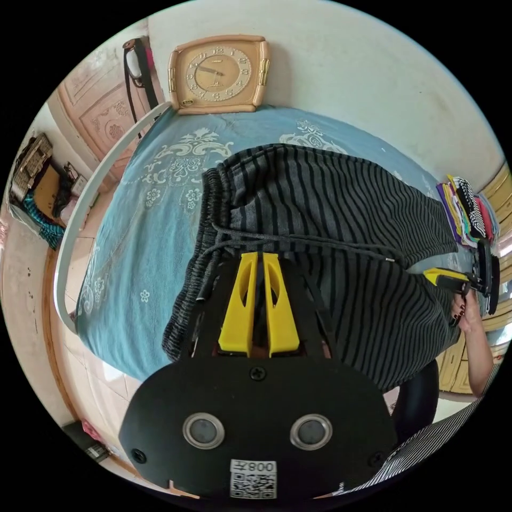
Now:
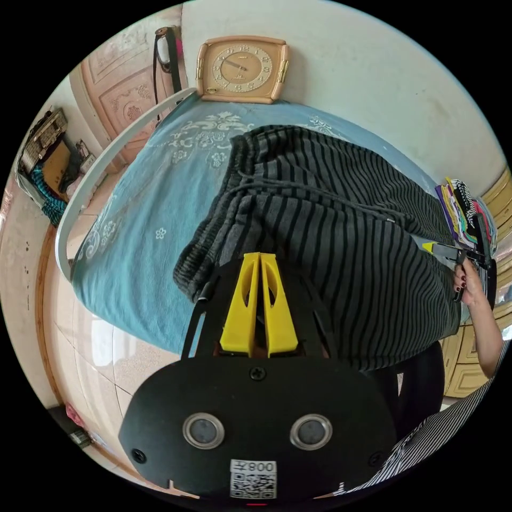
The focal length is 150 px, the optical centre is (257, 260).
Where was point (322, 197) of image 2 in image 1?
[310, 245]
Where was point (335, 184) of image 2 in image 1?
[326, 219]
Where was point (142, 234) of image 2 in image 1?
[129, 296]
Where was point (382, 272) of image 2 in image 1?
[372, 319]
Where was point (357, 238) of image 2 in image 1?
[347, 288]
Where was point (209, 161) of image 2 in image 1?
[183, 202]
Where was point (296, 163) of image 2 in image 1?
[280, 198]
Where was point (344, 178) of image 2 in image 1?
[337, 206]
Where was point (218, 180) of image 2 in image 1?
[193, 229]
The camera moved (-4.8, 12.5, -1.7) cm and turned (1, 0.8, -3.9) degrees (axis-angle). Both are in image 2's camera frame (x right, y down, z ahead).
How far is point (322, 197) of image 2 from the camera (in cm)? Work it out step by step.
Match in image 1: (310, 245)
Lens distortion: too large to triangulate
Depth ≈ 30.8 cm
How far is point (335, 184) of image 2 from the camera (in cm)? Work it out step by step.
Match in image 1: (326, 219)
Lens distortion: too large to triangulate
Depth ≈ 34.5 cm
